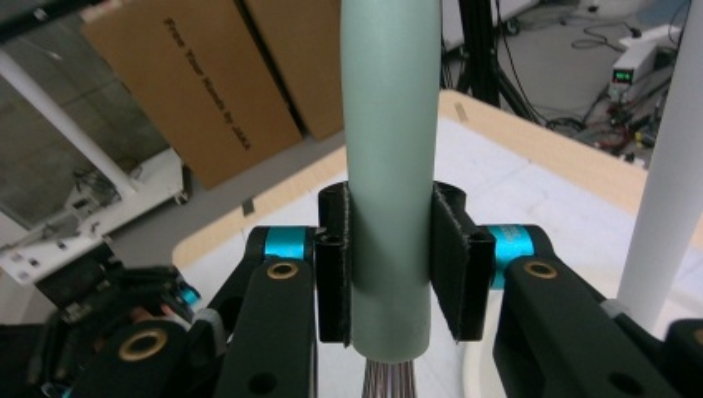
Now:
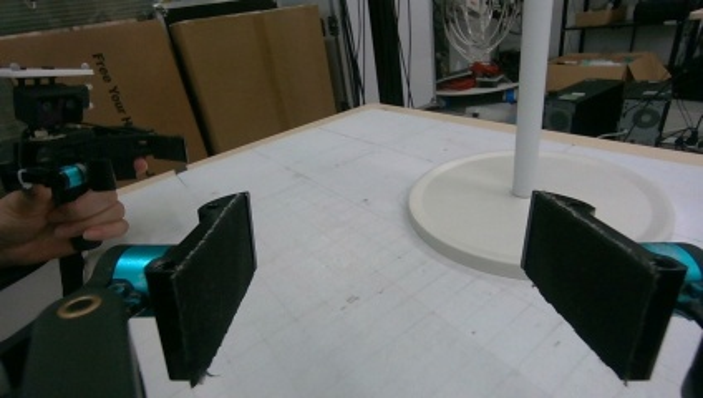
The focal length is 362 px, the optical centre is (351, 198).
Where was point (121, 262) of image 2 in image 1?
on the gripper
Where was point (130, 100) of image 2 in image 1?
[205, 60]
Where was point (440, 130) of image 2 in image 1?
[521, 183]
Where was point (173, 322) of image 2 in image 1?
on the gripper
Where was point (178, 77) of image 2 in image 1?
[245, 27]
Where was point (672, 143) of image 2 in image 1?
out of view
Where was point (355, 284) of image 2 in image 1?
out of view
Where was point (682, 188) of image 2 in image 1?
out of view
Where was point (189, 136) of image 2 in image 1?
[266, 87]
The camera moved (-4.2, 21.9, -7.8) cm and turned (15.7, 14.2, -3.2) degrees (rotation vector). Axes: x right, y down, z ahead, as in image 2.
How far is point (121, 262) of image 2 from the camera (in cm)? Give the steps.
Same point in image 1: it moves with the camera, so can't triangulate
Estimated depth: about 7.1 cm
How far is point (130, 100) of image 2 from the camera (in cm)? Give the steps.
Same point in image 1: (205, 60)
Lens distortion: small
Corrected for the turn = (205, 60) rotated by (-15.7, -14.2, 3.2) degrees = (108, 144)
Parallax in y = 144 - 100 = 44 px
Pixels from centre = 144 - 198 = -54 px
Depth = (focal length * move down - pixels from centre * move ahead) / parallax = (362 * 21.9 - (-54) * (-7.8)) / 44 = (7927.8 - 421.2) / 44 = 7506.6 / 44 = 170.6 cm
